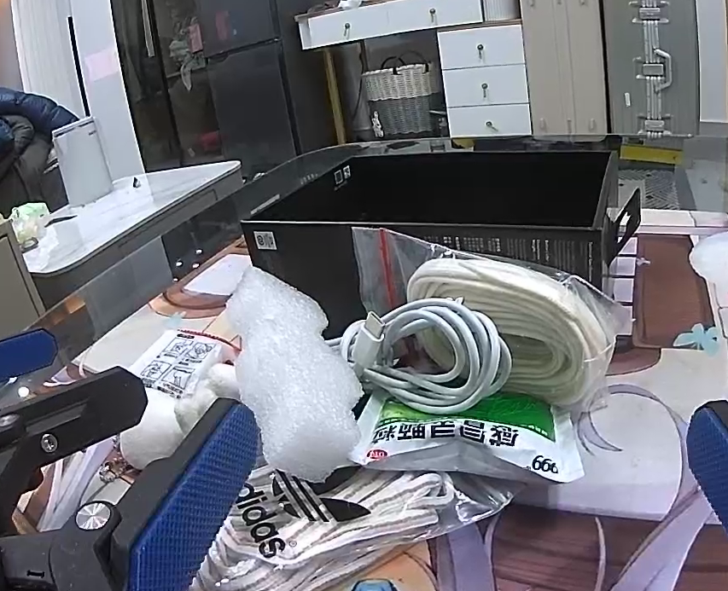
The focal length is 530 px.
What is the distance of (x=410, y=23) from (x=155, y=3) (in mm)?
1600

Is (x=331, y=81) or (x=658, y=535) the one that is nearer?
(x=658, y=535)

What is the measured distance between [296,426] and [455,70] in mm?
2045

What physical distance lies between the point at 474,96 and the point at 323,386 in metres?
2.015

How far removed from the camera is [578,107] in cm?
177.0

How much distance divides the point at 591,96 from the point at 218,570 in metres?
1.988

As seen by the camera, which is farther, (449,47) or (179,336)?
(449,47)

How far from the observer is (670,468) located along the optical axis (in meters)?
0.162

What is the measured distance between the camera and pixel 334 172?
334 mm

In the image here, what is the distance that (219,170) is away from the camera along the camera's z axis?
1.229m

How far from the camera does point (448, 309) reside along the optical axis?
183 mm

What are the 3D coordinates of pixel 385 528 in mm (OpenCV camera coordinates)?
(4, 73, 153)

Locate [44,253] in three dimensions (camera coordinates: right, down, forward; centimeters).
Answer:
(-69.2, -7.3, 96.9)

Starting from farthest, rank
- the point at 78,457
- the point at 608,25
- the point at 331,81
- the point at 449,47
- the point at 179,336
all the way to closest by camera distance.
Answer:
the point at 331,81 → the point at 449,47 → the point at 608,25 → the point at 179,336 → the point at 78,457

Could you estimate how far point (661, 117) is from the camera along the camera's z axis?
62.88 inches

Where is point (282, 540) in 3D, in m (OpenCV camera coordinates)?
(-0.028, 0.075, 0.149)

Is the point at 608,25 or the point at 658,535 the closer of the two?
the point at 658,535

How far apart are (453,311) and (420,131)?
2.150 m

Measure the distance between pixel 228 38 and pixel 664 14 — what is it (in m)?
1.948

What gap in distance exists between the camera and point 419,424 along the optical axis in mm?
176

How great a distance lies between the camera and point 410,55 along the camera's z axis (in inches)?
91.34

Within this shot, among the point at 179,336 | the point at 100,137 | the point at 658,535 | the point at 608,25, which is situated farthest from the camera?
the point at 608,25

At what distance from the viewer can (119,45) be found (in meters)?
2.714
